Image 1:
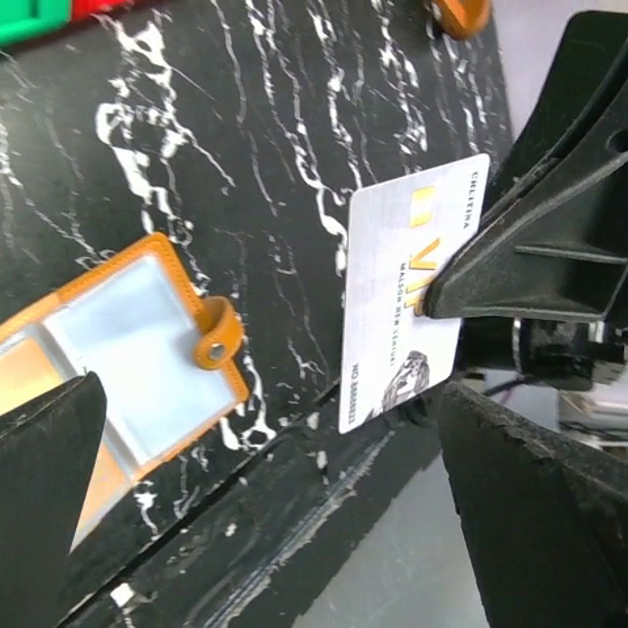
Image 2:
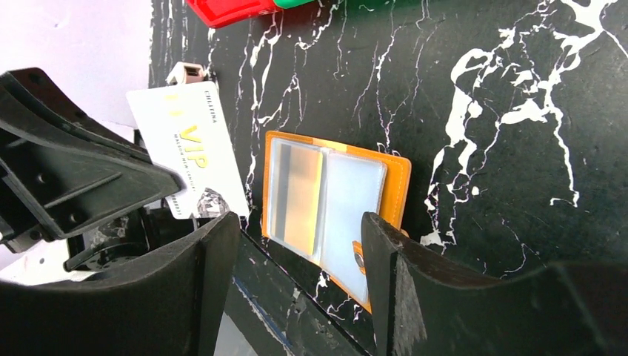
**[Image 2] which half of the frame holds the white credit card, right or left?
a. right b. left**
b

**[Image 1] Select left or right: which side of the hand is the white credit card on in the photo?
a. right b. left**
a

